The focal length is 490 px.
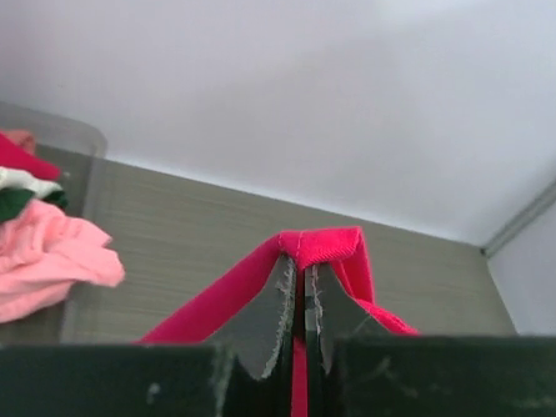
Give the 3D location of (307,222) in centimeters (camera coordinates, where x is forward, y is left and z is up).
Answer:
(94.9, -5.9, -2.8)

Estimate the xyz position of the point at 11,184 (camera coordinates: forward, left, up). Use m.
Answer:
(0.561, 0.293, 0.027)

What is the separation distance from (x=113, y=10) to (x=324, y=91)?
0.33 m

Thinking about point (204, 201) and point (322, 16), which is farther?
point (204, 201)

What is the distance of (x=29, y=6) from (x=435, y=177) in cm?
75.0

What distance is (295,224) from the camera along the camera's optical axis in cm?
93.1

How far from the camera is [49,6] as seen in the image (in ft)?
2.18

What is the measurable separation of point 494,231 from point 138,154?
824 mm

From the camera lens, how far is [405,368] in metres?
0.03

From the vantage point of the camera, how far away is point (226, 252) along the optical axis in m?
0.82

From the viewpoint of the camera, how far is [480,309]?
0.98 m

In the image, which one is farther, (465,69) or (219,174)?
(219,174)

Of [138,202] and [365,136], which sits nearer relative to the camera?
[138,202]

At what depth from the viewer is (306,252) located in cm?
13.5

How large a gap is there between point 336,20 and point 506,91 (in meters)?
0.35

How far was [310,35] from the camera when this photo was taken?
727mm

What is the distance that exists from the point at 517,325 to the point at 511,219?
0.25 meters

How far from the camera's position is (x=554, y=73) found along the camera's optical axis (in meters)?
0.81

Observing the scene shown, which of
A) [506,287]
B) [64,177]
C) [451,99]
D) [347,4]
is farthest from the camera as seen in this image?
[506,287]

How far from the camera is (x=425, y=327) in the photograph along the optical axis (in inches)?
34.93

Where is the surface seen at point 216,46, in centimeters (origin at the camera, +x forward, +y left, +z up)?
(72.7, 8.9, 23.8)

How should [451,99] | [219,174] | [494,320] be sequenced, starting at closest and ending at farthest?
[451,99]
[219,174]
[494,320]

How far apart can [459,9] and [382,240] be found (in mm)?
473
